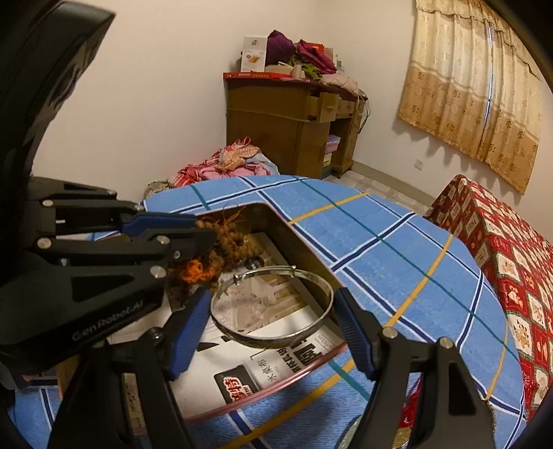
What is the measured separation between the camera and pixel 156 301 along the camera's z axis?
7.4cm

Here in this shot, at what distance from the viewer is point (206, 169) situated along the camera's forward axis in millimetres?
1052

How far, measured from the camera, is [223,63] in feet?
3.068

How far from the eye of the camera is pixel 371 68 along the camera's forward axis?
1.314 m

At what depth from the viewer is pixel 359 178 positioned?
1.907 meters

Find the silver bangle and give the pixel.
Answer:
(272,307)

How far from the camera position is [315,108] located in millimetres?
899

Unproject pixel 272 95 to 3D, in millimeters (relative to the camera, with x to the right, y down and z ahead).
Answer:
(15, -748, 955)

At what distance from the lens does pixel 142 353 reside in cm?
5.6

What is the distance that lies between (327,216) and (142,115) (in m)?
1.033

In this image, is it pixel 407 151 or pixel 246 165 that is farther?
pixel 407 151

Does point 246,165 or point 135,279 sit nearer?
point 135,279

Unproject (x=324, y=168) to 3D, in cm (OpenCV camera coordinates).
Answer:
(44.5, -55.5, 163.7)

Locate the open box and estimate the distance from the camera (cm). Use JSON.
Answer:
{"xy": [297, 249], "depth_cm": 17.5}

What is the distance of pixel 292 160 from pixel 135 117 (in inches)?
34.16

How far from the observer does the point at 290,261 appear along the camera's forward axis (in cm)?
19.1

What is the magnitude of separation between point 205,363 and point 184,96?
1.223 meters

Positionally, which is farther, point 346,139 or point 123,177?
point 346,139

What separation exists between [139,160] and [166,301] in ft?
3.438
